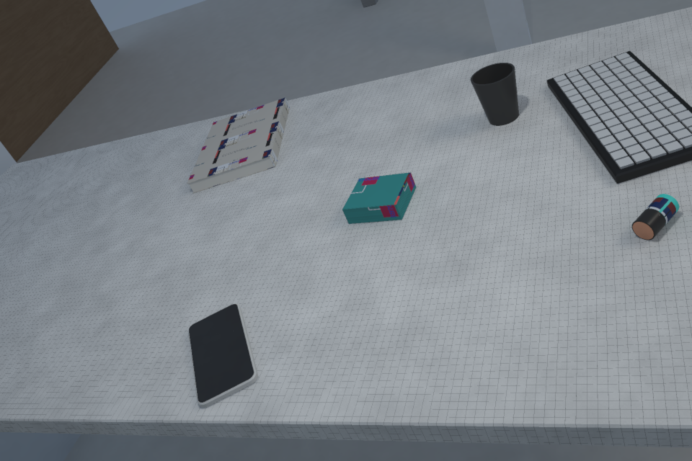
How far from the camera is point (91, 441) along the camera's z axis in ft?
6.011

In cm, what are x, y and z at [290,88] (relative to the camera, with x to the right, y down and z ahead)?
(-28.8, -73.4, 342.3)

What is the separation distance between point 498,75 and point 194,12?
5211mm

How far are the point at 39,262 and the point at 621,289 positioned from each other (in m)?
1.013

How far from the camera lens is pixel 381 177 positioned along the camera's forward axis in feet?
3.149

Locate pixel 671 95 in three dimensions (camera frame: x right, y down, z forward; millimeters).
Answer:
(429, -178, 874)

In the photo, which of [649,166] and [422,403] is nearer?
[422,403]

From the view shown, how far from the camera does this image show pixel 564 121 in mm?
952

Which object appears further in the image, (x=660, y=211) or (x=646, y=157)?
(x=646, y=157)

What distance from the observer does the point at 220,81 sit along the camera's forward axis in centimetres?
394.6

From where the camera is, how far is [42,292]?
1.127 meters

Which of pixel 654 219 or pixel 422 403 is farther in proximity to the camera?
pixel 654 219

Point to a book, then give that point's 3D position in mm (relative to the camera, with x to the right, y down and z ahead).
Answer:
[241,145], at (-198, -160, 1251)

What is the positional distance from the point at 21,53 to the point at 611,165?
457.3 centimetres

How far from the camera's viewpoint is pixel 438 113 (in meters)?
1.112

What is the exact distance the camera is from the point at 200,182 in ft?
3.957

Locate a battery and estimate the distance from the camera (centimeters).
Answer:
(655,217), 69.8 centimeters

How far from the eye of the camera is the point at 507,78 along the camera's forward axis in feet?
3.134

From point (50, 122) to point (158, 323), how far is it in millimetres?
4150
